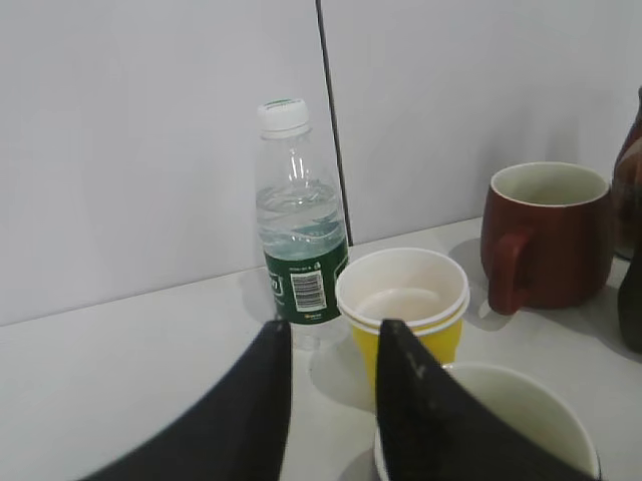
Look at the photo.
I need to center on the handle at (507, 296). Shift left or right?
right

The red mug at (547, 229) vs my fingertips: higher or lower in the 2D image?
higher

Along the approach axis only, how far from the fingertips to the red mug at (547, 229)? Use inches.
8.0

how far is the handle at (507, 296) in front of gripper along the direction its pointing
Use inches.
7.4

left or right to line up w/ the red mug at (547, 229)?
right

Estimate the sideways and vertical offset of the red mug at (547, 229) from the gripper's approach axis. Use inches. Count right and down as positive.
(5.7, 1.8)

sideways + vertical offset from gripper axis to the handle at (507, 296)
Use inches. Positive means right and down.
(4.7, 3.4)

